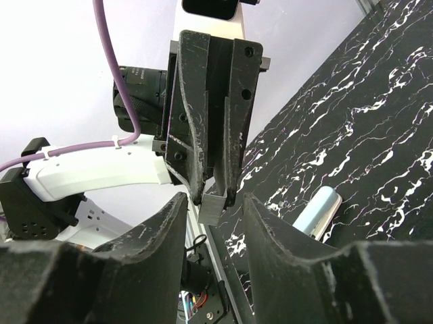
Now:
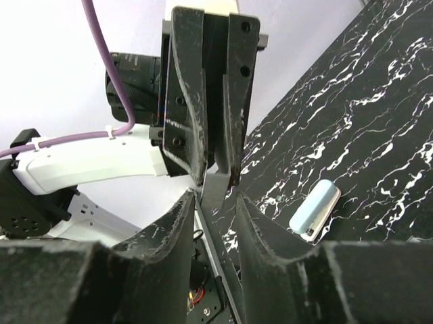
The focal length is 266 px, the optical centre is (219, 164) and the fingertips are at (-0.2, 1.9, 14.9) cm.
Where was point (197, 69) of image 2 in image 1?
[201, 91]
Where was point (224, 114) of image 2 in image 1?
[224, 136]
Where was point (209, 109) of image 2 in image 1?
[210, 129]
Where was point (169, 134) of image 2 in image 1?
[171, 149]
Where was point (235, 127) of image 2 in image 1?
[234, 149]
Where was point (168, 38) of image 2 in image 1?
[174, 58]
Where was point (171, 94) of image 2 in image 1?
[175, 111]
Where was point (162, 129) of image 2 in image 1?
[164, 143]
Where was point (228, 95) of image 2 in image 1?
[229, 117]
